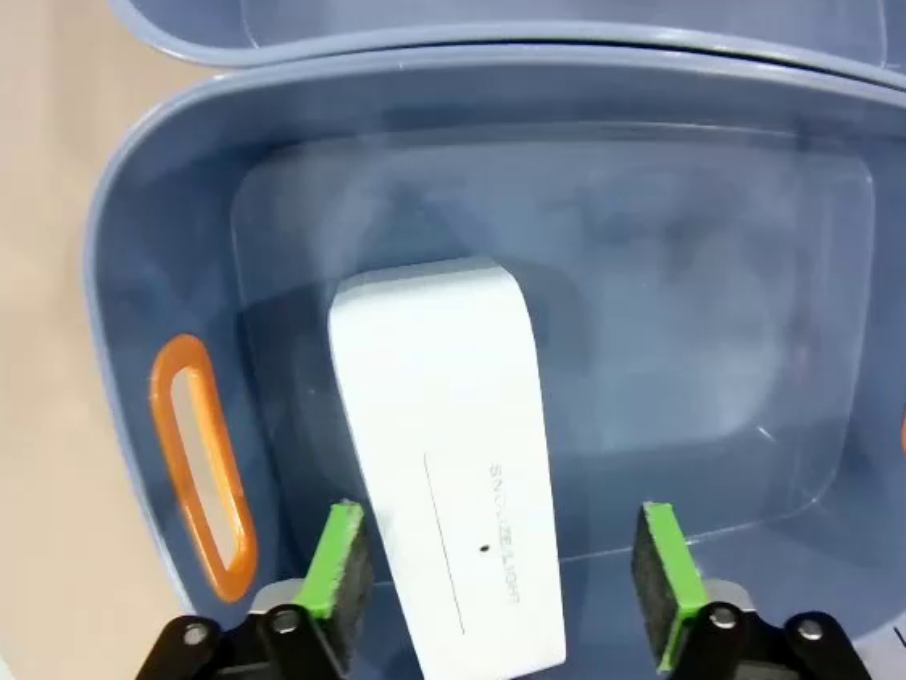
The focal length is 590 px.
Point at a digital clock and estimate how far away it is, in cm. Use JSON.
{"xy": [444, 472], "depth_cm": 14.2}
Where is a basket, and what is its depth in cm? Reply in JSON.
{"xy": [153, 232], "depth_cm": 12.8}
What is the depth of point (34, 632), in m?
0.253
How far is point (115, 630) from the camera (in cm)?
25.5
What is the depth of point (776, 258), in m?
0.213
